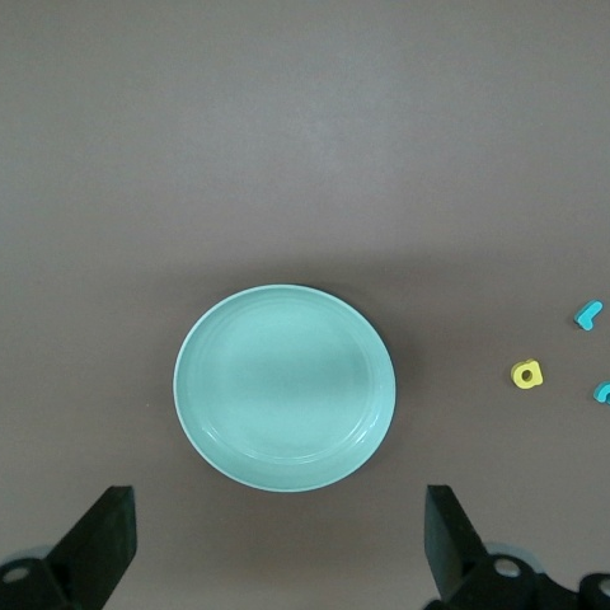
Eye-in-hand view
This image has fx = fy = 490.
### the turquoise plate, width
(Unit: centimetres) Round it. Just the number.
20

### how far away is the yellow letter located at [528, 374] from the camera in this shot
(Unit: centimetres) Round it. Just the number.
45

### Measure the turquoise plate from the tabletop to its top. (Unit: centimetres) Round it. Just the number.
2

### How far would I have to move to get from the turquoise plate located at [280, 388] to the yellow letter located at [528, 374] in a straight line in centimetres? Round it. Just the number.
23

